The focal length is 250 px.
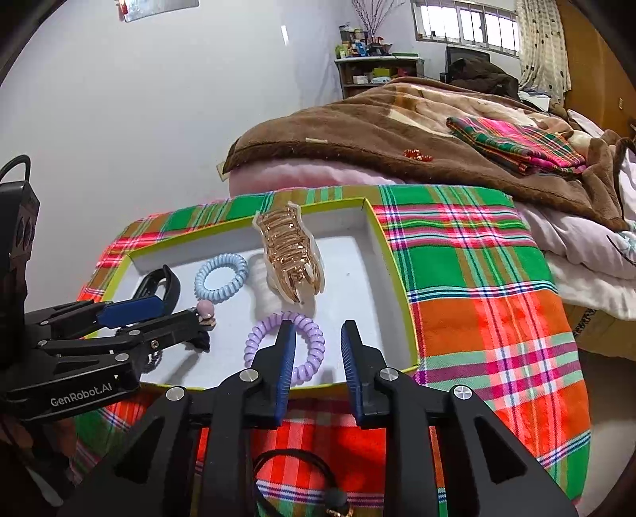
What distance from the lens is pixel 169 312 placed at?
0.191 metres

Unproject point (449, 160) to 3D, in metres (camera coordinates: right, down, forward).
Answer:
(0.243, -0.195, 0.368)

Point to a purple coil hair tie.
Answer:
(267, 327)

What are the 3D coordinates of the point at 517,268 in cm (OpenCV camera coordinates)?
(17.4, 0.1, 15.9)

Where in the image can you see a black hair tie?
[294, 473]

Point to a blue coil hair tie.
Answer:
[221,278]

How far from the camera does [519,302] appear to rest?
139 mm

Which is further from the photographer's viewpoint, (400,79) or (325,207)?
(400,79)

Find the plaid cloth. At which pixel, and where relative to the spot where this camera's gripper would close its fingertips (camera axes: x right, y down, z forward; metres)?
(477, 278), offset (0.126, -0.027, 0.034)

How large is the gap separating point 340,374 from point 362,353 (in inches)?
2.26

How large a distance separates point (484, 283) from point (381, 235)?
0.093m

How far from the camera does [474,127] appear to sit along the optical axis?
0.437 m

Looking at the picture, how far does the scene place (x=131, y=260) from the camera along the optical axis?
0.235m

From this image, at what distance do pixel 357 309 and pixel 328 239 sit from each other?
0.256ft

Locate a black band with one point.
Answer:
[159, 286]

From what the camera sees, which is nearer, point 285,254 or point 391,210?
point 285,254

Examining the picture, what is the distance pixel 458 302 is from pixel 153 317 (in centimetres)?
23.7

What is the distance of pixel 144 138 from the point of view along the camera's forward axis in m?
0.678

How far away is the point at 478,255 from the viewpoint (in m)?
0.178

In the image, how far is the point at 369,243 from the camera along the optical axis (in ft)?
0.663

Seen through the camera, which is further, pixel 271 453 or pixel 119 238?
pixel 119 238

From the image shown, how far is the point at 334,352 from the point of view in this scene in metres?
0.150
